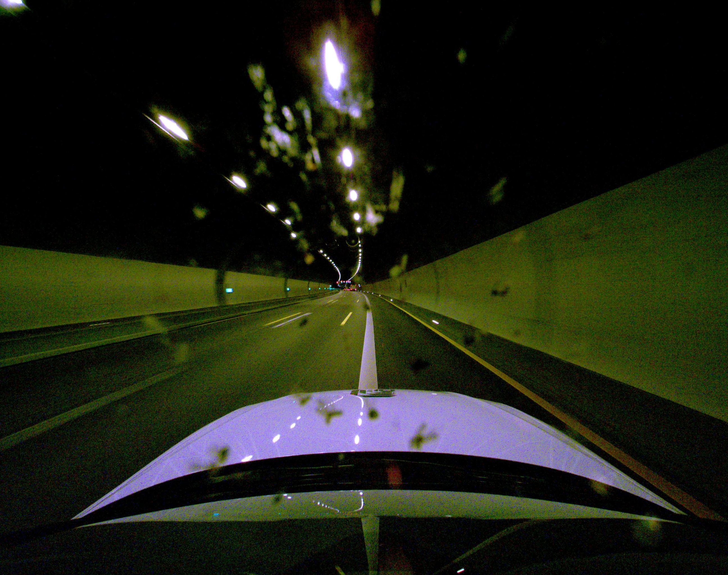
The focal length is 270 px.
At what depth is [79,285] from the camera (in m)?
12.0

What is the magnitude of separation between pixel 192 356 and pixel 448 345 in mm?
6158

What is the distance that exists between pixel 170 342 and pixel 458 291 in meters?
11.1

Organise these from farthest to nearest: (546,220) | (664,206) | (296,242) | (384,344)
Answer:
(296,242) → (384,344) → (546,220) → (664,206)

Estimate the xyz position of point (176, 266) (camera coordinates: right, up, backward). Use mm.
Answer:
(-12518, 1223, -17724)

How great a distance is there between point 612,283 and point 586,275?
0.57 meters

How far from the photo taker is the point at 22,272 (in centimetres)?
997

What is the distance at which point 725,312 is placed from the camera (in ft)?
10.2

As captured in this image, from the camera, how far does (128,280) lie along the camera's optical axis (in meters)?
14.5

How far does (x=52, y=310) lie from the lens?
1087cm

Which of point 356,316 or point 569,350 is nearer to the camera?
point 569,350

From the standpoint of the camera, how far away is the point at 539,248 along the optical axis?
21.0ft

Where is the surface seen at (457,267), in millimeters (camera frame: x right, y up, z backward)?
(4022, 833, -12339)

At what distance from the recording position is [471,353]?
6.03 m

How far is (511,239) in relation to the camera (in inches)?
296

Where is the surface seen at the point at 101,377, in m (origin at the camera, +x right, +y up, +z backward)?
(-4.90, -1.66, -4.99)

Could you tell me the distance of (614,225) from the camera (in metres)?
4.41

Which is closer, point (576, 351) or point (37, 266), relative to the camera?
point (576, 351)

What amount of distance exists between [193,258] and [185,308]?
3415 millimetres

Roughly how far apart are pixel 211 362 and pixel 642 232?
791 cm

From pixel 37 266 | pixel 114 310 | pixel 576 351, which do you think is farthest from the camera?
pixel 114 310

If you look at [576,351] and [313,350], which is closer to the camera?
[576,351]

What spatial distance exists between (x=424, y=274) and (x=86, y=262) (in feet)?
60.0
